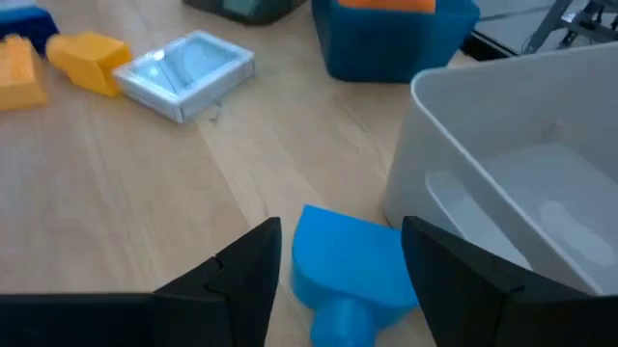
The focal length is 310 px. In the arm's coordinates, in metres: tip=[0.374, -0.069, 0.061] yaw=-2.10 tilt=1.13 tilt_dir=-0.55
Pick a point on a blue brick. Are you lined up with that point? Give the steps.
Blue brick: pixel (350, 267)
Spot straight below the gripper: (331, 270)
Gap right in the picture ~ 0.007 m
Gap up in the picture ~ 0.002 m
Picture right, in the arm's axes = (cos(yaw), sin(yaw)) = (cos(-2.10), sin(-2.10)) = (-0.505, -0.863)
Picture up, in the arm's axes = (-sin(yaw), cos(yaw)) = (0.863, -0.505)
Move = gap right * picture right + gap up * picture up = 0.007 * (-0.505, -0.863) + 0.002 * (0.863, -0.505) = (-0.002, -0.007) m
Target = tip + move = (0.374, -0.069) + (-0.002, -0.007) = (0.372, -0.076) m
Length of the move = sqrt((-0.002)**2 + (-0.007)**2) = 0.007 m
Lined up (within 0.02 m)? 0.007 < 0.02, so yes
